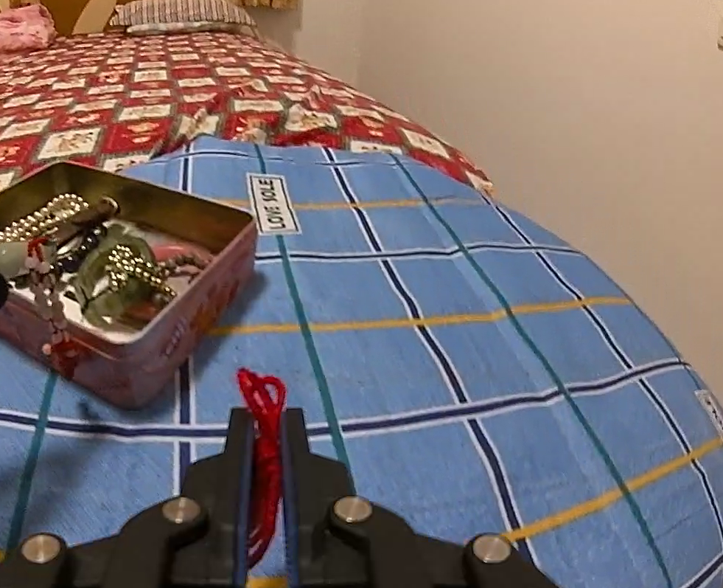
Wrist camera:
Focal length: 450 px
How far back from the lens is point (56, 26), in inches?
I'd estimate 59.5 in.
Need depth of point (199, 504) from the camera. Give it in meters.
Looks like 0.071 m.
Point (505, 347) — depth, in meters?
It's 0.297 m away.
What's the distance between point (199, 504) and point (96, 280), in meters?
Best guess: 0.254 m.
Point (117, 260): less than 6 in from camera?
no
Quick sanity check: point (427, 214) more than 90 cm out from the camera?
no
